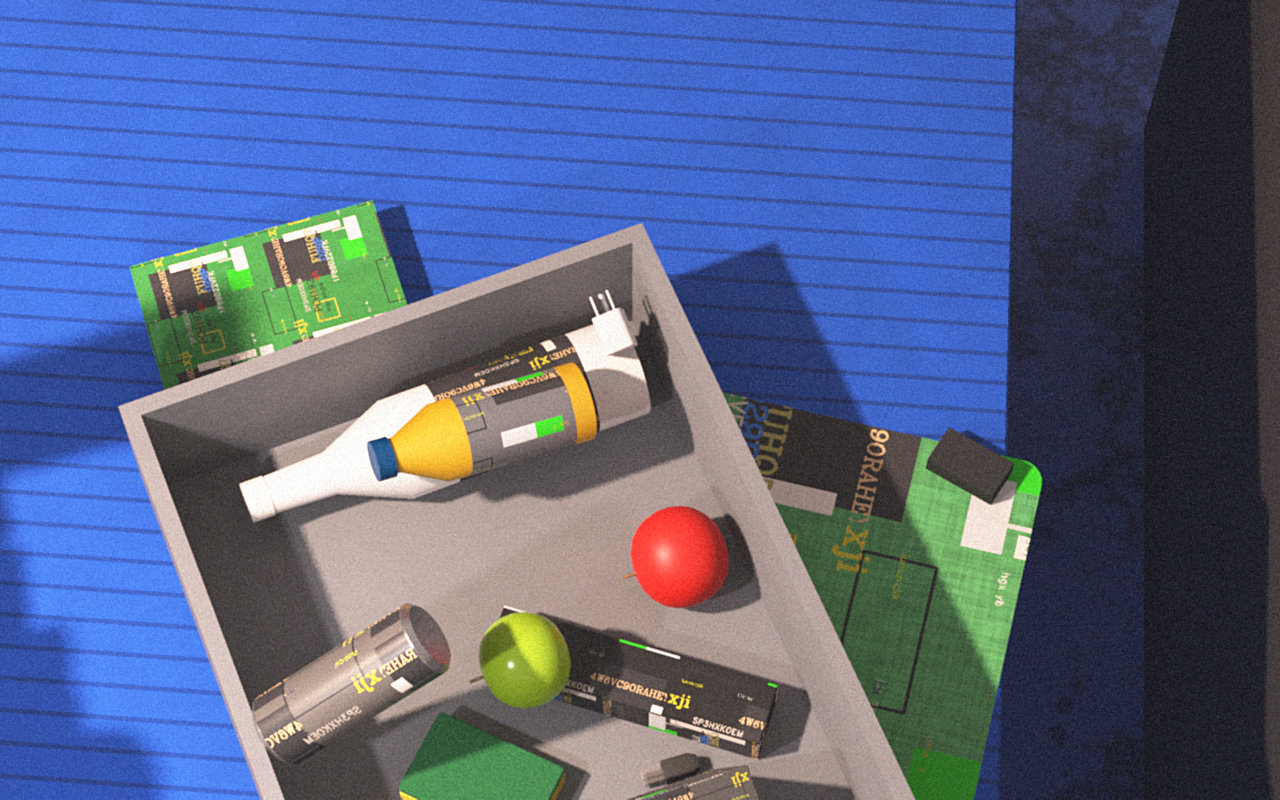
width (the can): 0.05 metres
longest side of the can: 0.14 metres
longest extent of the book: 0.19 metres
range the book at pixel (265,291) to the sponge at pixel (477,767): 0.42 metres
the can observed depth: 2.00 metres
